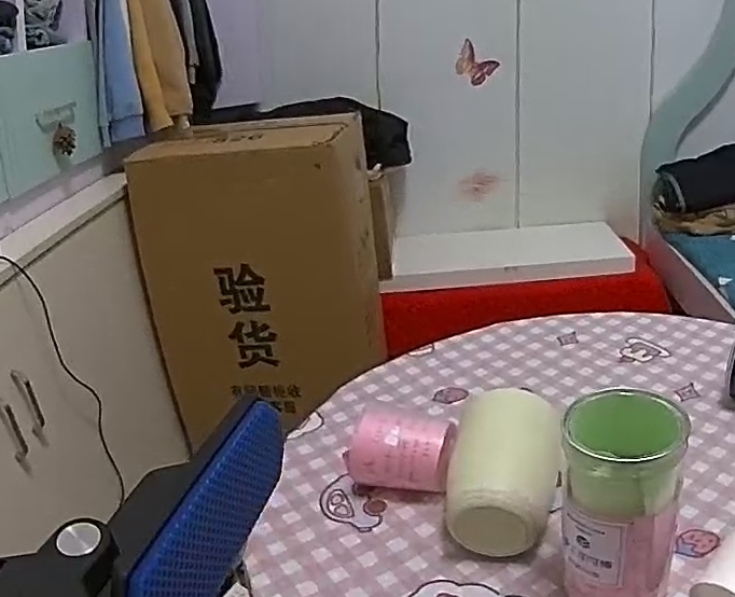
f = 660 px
The photo places the surface at (653, 58) at a depth of 1.7 m.
The surface at (699, 368) appears at a camera distance of 0.6 m.
The estimated distance from the surface at (80, 512) to the surface at (370, 432) is 0.8 m.
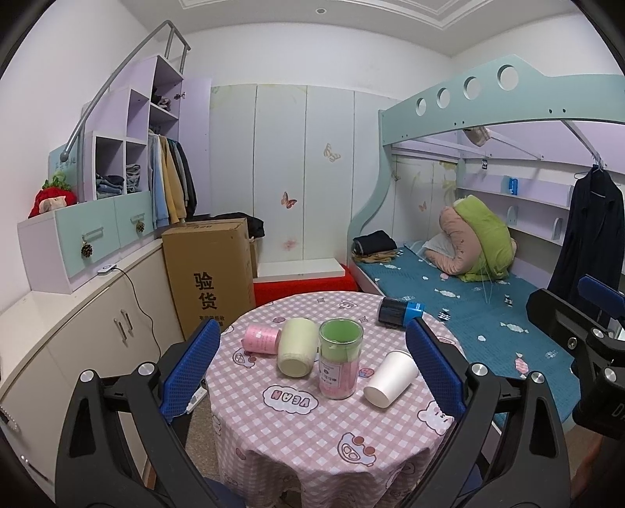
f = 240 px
The photo places the surface at (364, 343) at a depth of 0.5 m.
The surface at (302, 277) appears at a camera distance of 1.7 m.
The estimated distance from the surface at (493, 274) to the surface at (326, 148) is 1.6 m.
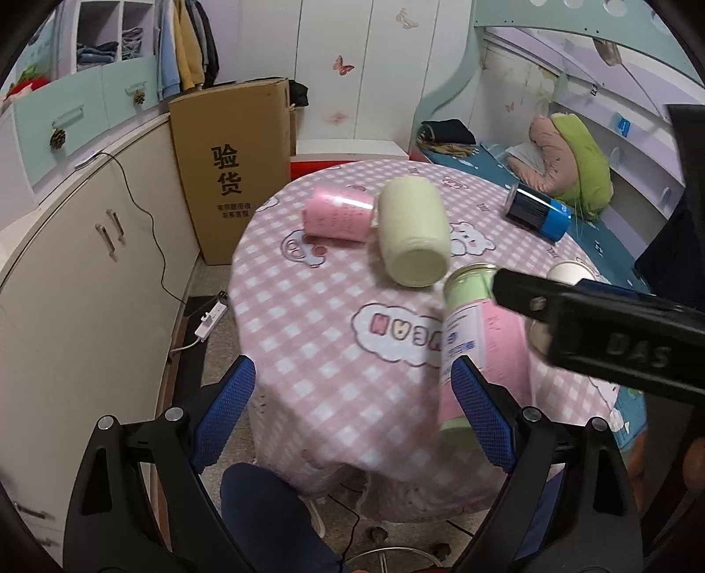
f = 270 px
The photo places the surface at (269, 196) at a depth of 1.0 m.
The surface at (352, 388) appears at a camera distance of 0.2 m.
The estimated distance from the surface at (350, 223) to the surface at (203, 212) is 1.0 m.
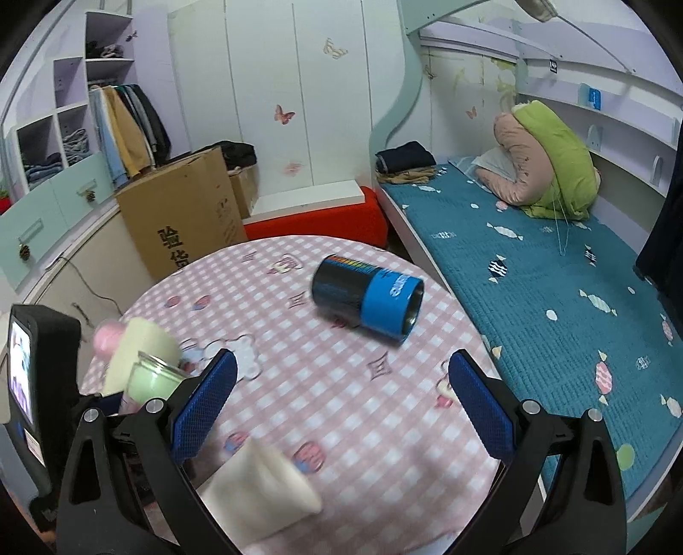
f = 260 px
The photo places the surface at (472, 312) at a depth of 0.6 m.
The surface at (312, 133) appears at a camera distance of 1.4 m.
The estimated distance from the surface at (135, 392) to the surface at (312, 133) is 1.6 m.
